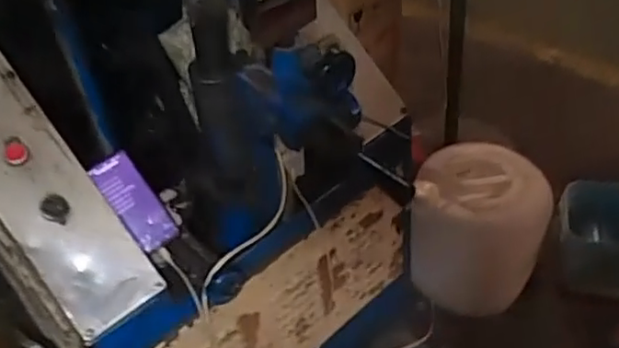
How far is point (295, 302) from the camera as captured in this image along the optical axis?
43.98 inches

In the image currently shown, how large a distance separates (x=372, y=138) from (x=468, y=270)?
0.505 meters

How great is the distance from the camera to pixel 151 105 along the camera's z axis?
1141 millimetres

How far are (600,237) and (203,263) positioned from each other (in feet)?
3.328

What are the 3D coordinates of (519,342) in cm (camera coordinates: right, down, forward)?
(47.0, 37.7, 142.5)

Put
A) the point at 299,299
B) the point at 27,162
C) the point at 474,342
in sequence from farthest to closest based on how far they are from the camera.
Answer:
1. the point at 474,342
2. the point at 299,299
3. the point at 27,162

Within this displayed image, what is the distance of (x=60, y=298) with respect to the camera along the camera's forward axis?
85.2 centimetres

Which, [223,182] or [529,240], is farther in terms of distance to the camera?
[529,240]

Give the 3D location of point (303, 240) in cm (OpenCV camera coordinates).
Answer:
(-0.9, 10.9, 104.4)

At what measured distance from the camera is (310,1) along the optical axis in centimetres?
68.9

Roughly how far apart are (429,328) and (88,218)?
883 mm

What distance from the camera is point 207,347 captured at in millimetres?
1004

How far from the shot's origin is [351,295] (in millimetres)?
1244

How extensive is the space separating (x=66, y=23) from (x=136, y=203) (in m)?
0.281

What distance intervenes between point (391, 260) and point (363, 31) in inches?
21.67

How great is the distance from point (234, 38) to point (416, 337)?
2.786 feet

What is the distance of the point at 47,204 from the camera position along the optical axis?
0.867 m

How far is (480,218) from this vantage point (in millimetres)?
1423

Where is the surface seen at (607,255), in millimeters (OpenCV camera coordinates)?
(707, 193, 1505)

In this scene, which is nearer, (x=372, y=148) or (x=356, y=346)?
(x=372, y=148)

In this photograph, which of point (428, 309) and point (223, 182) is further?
point (428, 309)

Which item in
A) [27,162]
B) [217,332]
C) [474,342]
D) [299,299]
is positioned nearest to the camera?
[27,162]

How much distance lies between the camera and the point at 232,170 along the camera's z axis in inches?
40.60
